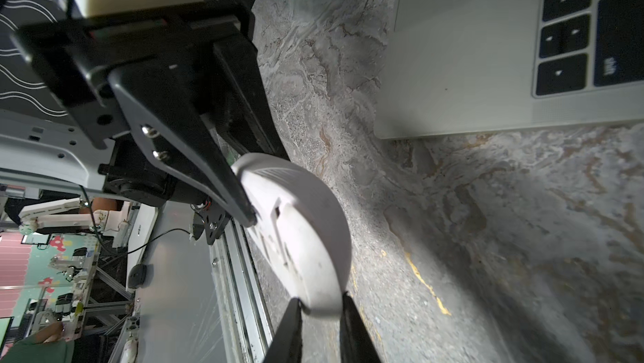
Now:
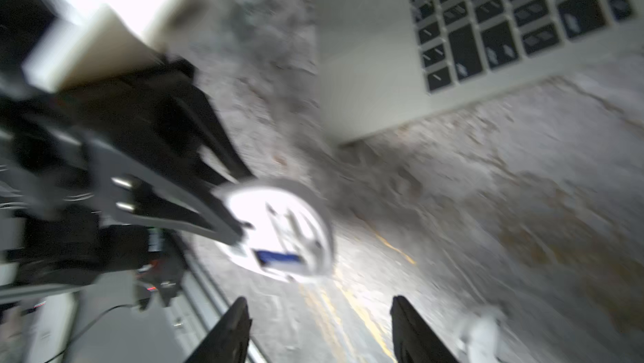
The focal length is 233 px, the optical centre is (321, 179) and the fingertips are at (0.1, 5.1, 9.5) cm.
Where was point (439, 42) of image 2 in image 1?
[583, 17]
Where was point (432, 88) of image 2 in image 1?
[542, 90]
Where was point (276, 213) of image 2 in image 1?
[276, 215]
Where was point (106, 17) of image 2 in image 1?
out of view
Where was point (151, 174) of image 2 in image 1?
[166, 130]
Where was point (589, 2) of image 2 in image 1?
out of view
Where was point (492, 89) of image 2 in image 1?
out of view
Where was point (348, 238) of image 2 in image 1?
[374, 249]
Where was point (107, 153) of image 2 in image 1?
[123, 97]
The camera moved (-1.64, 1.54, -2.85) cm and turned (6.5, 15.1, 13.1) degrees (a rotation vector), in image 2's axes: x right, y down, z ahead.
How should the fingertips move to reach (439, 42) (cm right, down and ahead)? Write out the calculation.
Match in image 1: (583, 17)
Lens distortion: small
Without the rotation = (583, 17) rotated by (-6.5, -15.1, -13.1) degrees = (435, 44)
Disparity in x = 435 - 439 = -4 px, too small to triangulate
Depth by eye ~ 17.6 cm
Right of the camera ~ 8.9 cm
Down from the camera ~ -9.6 cm
From the fingertips = (right, down, depth) - fingertips = (8.9, -9.6, 17.6) - (0.1, 5.1, 9.5) = (8.8, -14.7, 8.1) cm
If I closed now, would that point be between the fingertips? no
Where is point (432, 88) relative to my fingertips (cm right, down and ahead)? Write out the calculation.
Match in image 1: (542, 90)
Lens distortion: small, but non-square pixels can throw off triangulation
Depth by eye ~ 17.4 cm
Right of the camera ~ 8.3 cm
Down from the camera ~ -6.3 cm
From the fingertips = (right, down, depth) - fingertips = (8.3, -6.3, 17.4) - (0.1, 5.1, 9.5) = (8.2, -11.4, 7.9) cm
If I closed now, would that point be between the fingertips? no
